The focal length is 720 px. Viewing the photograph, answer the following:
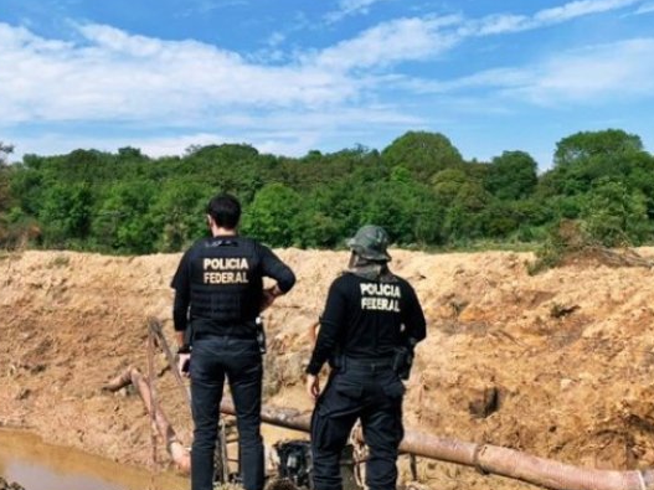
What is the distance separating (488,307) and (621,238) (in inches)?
108

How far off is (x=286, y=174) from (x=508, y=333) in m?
25.9

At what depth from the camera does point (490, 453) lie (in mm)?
5664

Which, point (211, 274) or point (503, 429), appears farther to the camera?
point (503, 429)

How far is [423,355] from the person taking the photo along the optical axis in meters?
11.6

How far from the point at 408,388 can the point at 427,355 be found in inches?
35.8

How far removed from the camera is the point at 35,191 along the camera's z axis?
32.7 m

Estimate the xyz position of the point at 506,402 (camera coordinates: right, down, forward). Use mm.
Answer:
(2339, 2052, 9614)

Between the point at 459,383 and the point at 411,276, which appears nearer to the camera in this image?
the point at 459,383

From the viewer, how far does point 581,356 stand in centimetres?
993

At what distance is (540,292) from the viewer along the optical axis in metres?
12.1

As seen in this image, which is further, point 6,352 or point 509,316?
point 6,352

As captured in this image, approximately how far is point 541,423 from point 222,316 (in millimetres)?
5892

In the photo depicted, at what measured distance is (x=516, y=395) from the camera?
9.64 metres

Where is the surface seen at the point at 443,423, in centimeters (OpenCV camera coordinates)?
(154, 236, 972)

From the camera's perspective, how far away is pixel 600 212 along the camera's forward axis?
13.7m

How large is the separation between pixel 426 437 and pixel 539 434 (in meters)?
3.21

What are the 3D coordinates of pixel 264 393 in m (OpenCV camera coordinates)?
(-1.10, 2.60, 12.62)

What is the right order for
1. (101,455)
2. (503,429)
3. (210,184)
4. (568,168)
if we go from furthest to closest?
(568,168) → (210,184) → (101,455) → (503,429)

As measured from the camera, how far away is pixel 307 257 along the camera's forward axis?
654 inches

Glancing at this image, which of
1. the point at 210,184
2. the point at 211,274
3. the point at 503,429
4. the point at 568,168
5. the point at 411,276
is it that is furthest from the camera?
the point at 568,168

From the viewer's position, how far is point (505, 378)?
32.8 feet

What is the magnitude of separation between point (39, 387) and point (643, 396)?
415 inches
